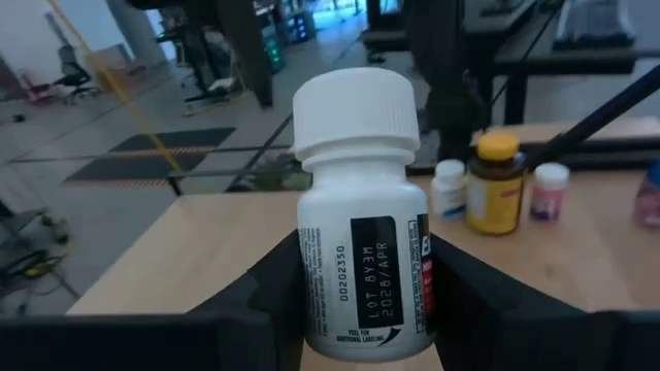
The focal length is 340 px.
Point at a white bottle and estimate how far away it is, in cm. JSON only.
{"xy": [363, 215], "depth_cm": 8.0}
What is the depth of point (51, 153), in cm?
378.6
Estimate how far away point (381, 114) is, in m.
0.08
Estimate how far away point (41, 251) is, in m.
2.24
